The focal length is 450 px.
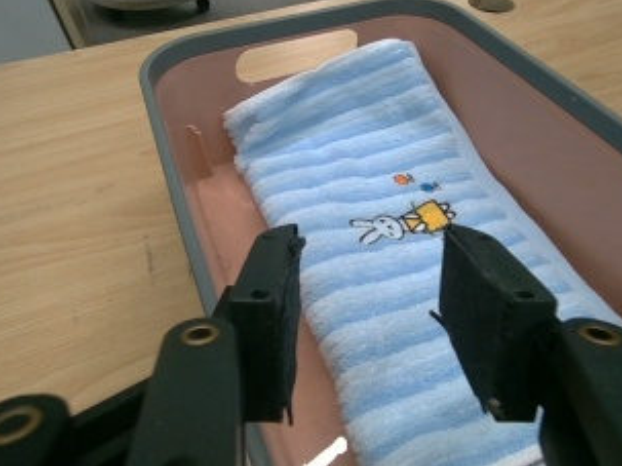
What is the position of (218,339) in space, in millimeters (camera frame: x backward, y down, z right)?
(-68, 16, -14)

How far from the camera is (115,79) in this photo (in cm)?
39.6

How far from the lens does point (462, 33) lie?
26.8cm

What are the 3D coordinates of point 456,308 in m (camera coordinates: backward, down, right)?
(-0.092, 0.016, 0.031)

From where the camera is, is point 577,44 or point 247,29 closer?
point 247,29

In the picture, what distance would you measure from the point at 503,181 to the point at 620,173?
0.076 meters

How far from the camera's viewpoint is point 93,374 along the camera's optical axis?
0.720ft

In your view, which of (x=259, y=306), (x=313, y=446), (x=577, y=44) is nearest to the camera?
(x=259, y=306)

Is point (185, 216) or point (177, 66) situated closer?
point (185, 216)

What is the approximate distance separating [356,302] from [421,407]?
0.181ft

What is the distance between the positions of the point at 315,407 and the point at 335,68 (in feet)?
0.660

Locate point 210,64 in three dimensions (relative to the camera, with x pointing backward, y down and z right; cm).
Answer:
(-26.7, -10.0, -6.0)

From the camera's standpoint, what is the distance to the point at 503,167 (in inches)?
10.44

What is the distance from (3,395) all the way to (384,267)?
19.4 cm

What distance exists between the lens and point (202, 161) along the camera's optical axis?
0.962ft

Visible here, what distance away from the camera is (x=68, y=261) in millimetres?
265

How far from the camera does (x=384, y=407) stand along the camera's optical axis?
7.20 inches

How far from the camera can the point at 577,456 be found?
0.062m

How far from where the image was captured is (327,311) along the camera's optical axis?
21.0 cm

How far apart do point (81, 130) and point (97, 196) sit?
8.1cm

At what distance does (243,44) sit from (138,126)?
0.417 ft

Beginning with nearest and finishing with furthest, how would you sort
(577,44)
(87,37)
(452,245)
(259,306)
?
1. (259,306)
2. (452,245)
3. (577,44)
4. (87,37)
